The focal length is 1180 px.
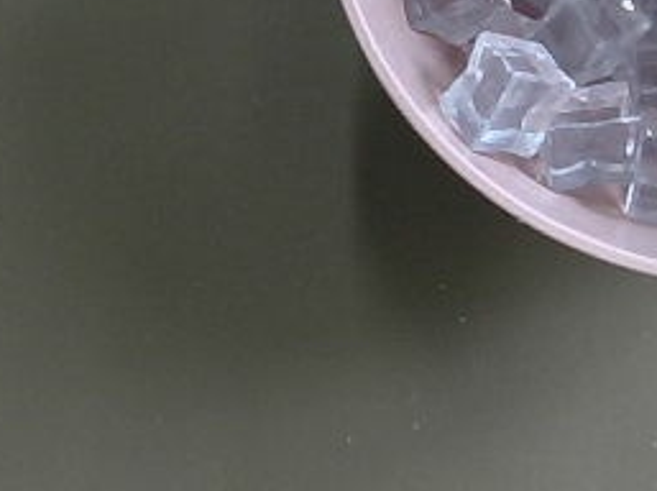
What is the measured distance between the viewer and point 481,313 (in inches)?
13.87

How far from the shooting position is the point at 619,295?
34.5cm

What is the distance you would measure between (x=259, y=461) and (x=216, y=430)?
0.053 feet

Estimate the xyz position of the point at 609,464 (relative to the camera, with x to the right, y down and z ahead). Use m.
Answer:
(0.082, 0.064, 0.343)

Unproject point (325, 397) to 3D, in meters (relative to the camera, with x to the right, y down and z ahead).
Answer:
(0.000, 0.045, 0.359)

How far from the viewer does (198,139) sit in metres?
0.371

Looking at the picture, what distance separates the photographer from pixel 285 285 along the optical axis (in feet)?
1.193

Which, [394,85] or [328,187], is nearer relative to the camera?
[394,85]

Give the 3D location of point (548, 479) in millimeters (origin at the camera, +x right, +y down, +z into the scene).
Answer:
(65, 69, 346)

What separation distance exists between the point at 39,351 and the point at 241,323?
0.063 metres

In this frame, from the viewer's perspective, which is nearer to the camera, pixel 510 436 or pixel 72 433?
pixel 510 436

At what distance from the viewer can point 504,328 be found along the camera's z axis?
0.351 metres

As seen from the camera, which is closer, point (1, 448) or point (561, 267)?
point (561, 267)

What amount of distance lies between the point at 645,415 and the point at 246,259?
0.421ft

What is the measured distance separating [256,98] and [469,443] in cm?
12.3

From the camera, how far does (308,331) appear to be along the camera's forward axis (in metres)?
0.361

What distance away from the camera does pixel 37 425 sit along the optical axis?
37.5 centimetres

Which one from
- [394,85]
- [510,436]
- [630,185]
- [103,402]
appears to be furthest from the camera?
[103,402]

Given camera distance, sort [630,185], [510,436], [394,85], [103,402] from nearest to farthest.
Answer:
1. [394,85]
2. [630,185]
3. [510,436]
4. [103,402]

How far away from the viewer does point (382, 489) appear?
355 mm

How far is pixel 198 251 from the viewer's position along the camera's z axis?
369 millimetres

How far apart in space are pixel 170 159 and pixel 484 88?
4.83 inches

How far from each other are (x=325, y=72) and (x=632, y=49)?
4.24 inches
